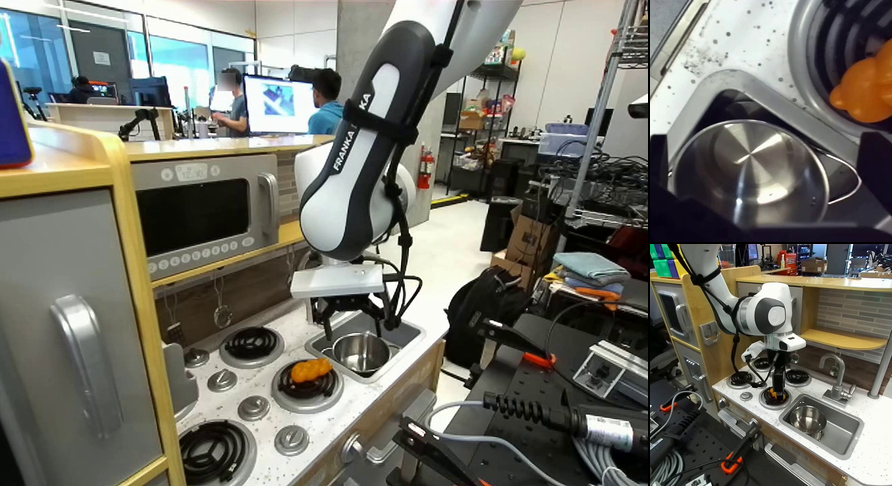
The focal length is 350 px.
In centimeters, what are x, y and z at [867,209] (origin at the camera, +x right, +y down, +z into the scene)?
(7.3, 6.9, 30.0)

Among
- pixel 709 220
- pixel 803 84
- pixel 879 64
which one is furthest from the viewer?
pixel 803 84

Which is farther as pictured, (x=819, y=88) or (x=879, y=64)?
(x=819, y=88)

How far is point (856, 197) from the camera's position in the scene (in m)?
0.297

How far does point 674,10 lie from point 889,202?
744 millimetres

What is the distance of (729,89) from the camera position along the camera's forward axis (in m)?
0.252

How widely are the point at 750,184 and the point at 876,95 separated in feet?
0.469

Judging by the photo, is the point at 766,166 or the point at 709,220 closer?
the point at 709,220

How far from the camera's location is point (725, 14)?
23.4 centimetres

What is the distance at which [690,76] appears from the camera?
25.2cm

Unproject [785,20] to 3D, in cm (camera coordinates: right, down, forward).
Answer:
(0.9, -6.6, 23.6)

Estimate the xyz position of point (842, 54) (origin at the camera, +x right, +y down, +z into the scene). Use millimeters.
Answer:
(44, -42, 233)

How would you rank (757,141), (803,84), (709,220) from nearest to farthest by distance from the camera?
(709,220) → (803,84) → (757,141)

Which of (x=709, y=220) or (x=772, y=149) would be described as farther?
(x=772, y=149)

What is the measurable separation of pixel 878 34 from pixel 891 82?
3.6 centimetres

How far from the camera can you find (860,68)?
0.216 metres

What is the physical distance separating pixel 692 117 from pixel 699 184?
0.070m

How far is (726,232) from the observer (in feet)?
0.277

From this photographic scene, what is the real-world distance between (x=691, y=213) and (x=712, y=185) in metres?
0.223

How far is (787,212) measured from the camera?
1.023ft

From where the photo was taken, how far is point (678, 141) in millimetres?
271

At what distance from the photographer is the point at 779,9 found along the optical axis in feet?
0.764

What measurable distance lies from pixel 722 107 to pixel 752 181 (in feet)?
0.256
